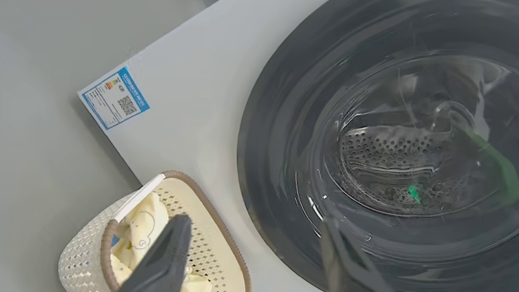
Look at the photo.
So how far is the blue-edged sticker at <116, 103> from the basket at <214, 261>? I need it in millimeters. Number only.
315

Quick check: width of the blue-edged sticker at <116, 103>? I need it in millimeters. Number only.
66

The basket or the blue-edged sticker at <116, 103>: which one is farther away from the camera?
basket

